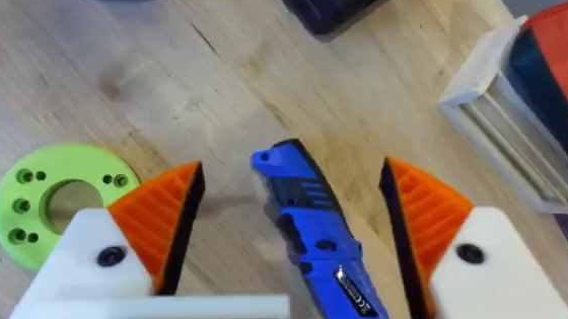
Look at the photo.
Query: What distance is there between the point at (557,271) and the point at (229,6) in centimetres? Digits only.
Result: 45.7
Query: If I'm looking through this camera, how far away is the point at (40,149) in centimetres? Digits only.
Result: 26.3
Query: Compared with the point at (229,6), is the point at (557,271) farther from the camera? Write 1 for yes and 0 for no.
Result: 1
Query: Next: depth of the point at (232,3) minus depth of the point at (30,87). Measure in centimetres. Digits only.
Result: 5.7
